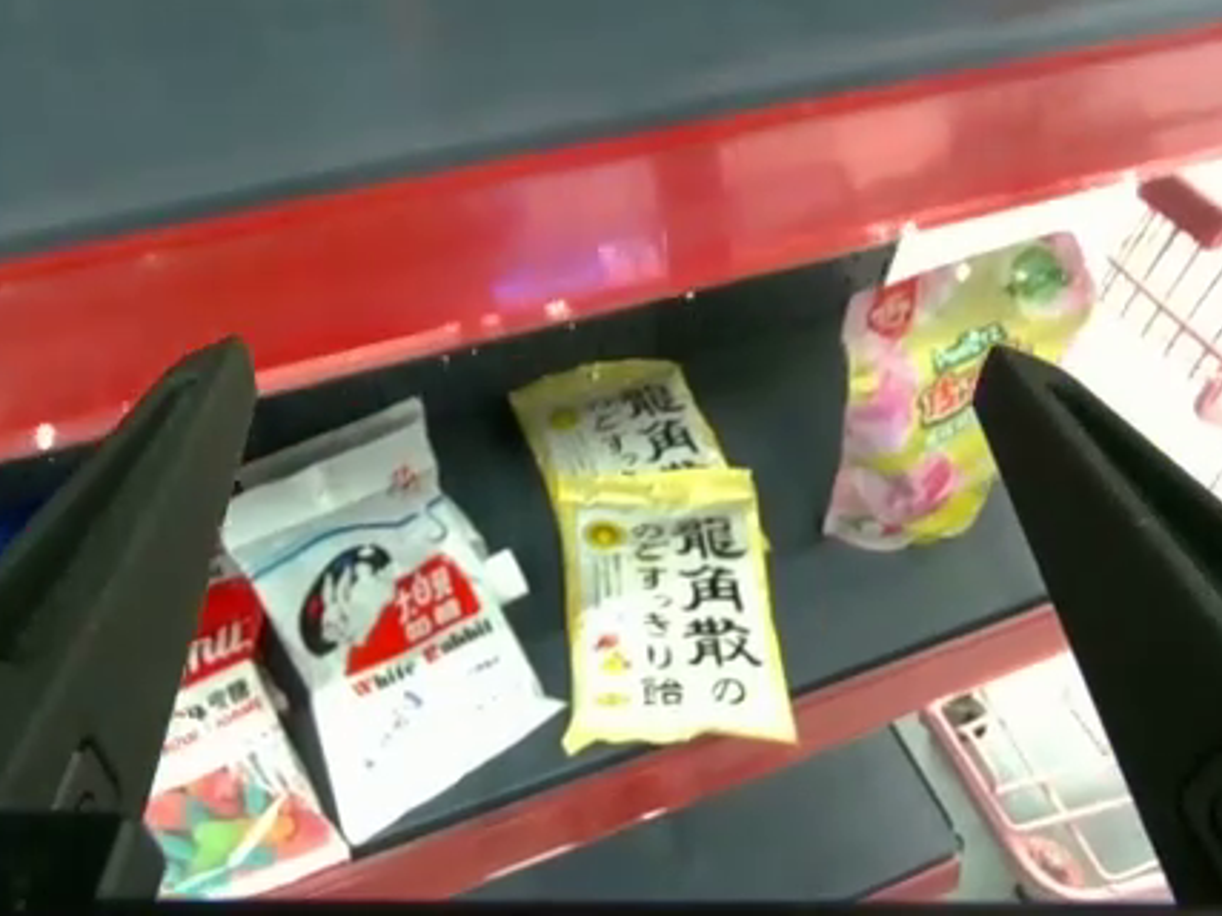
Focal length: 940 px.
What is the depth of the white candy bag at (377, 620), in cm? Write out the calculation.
Actual size ≈ 11.8 cm
Edge pixels: (292, 660), (482, 573)
Apparent size = √((482 - 292)² + (660 - 573)²) = 209 px
Distance = focal length · actual size / apparent size = 940 · 11.8 / 209 = 53.1 cm
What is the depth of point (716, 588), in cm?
57.5
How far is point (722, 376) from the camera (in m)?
0.722
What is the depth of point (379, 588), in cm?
55.0
